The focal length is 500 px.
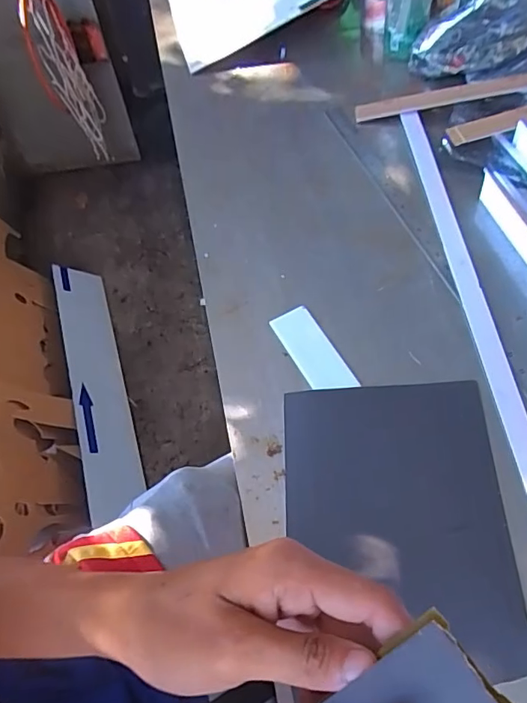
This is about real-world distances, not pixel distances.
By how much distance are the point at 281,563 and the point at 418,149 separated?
764mm

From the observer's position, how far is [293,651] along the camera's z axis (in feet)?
0.573

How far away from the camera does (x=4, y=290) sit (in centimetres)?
163.8

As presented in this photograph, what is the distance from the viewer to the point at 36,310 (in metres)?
1.709

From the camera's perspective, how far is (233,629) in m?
0.178

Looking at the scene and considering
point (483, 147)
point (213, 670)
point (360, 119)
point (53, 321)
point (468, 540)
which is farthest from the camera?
point (53, 321)

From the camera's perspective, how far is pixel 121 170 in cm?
227.9

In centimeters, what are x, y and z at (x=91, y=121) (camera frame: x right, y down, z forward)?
(-60.9, -81.9, 206.0)

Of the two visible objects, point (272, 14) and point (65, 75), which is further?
point (65, 75)

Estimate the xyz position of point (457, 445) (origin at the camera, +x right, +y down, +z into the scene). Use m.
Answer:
(0.215, 0.105, 0.519)

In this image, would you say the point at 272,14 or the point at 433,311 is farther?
the point at 272,14

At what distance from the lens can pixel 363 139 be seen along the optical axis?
2.770 feet

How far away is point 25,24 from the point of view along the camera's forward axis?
188.8 cm

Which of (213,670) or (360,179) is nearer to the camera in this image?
(213,670)

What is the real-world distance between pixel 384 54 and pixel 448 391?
690 mm

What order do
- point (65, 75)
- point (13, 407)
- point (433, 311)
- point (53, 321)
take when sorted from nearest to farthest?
point (433, 311)
point (13, 407)
point (53, 321)
point (65, 75)

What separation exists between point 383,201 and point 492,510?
1.557ft

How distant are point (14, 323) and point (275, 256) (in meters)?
1.100

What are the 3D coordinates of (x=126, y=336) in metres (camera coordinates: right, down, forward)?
(-0.451, -0.037, 1.783)

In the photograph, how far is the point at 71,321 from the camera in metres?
1.768

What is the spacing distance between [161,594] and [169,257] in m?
1.782

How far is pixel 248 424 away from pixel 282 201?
0.395 metres

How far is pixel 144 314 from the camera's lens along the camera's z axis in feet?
5.891
